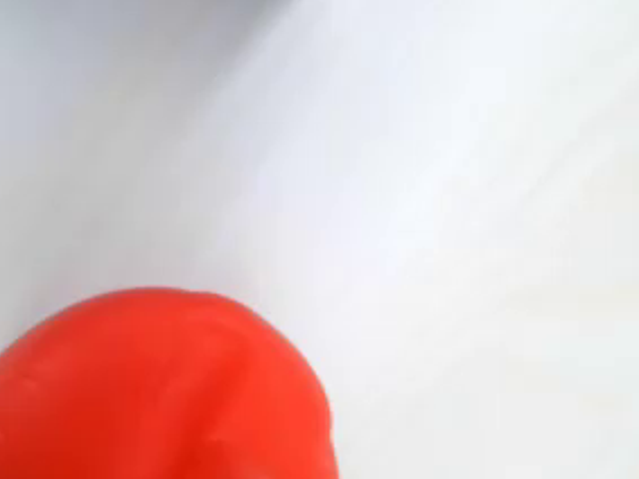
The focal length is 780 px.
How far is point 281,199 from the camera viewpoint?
15.6cm

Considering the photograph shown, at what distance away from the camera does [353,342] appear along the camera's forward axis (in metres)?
0.15

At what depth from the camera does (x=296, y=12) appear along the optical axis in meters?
0.16

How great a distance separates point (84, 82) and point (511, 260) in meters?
0.09

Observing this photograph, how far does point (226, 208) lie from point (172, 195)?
0.035ft

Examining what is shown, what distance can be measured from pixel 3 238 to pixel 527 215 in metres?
0.10

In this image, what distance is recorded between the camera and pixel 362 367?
0.15 meters

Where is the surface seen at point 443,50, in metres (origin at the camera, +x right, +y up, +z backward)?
(0.023, 0.035, -0.169)

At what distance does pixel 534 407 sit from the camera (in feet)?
0.52

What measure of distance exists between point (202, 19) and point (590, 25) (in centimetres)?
7.5

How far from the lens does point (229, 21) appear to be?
160 mm

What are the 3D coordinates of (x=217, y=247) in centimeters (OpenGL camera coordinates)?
(-1.9, -0.1, -15.0)

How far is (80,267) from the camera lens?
14.3 cm

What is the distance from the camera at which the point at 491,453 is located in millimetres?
153

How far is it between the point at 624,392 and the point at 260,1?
0.335 ft

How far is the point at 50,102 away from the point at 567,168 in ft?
0.33

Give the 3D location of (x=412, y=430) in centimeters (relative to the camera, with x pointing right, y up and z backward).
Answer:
(1.8, -3.6, -15.0)

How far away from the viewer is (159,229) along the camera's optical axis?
148 millimetres
